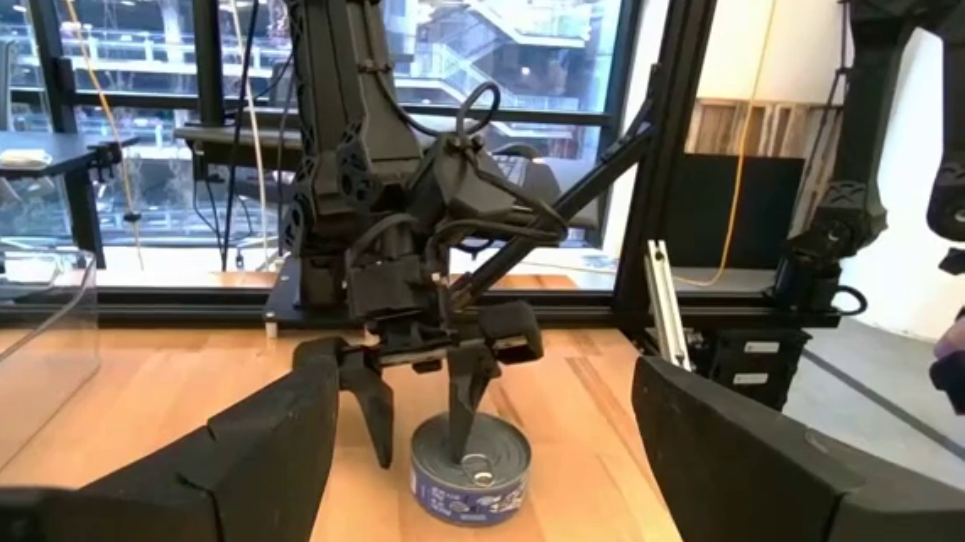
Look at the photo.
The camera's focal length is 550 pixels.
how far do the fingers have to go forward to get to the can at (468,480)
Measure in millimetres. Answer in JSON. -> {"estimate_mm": 211}
